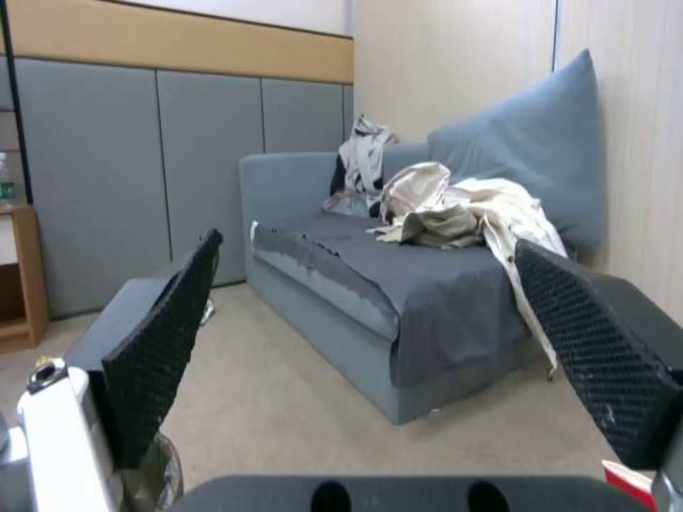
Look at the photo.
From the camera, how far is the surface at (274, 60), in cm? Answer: About 186.5 cm
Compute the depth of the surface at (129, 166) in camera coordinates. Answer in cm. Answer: About 161.7 cm
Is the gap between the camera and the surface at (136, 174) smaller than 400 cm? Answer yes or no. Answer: Yes
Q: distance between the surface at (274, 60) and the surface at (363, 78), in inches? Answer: About 19.8 in
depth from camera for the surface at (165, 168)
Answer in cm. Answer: About 168.7 cm
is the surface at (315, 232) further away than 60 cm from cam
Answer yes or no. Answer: Yes
